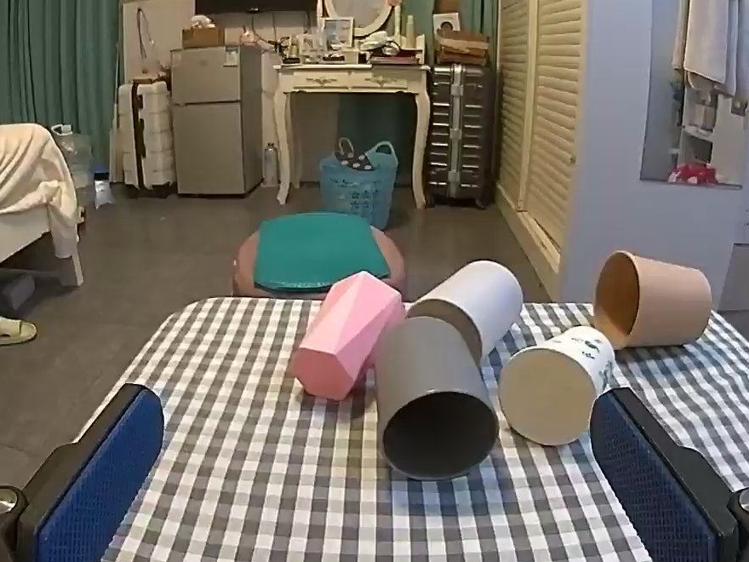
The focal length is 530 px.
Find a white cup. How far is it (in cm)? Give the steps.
Position in the image: (474, 303)
Edges: (445, 280), (502, 337)
Size in pixels = sqrt((502 - 445)^2 + (337 - 280)^2) = 81 px
Real size: about 6.5 cm
Depth = focal length * real size / size in pixels = 530 * 6.5 / 81 = 42.5 cm
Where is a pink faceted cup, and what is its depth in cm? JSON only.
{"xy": [348, 343], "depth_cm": 37.1}
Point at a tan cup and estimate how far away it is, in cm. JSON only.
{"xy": [653, 298], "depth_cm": 38.8}
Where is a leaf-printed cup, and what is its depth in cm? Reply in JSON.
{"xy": [555, 381], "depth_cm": 31.4}
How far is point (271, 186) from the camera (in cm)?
296.6
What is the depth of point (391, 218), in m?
2.453
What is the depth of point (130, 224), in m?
2.348
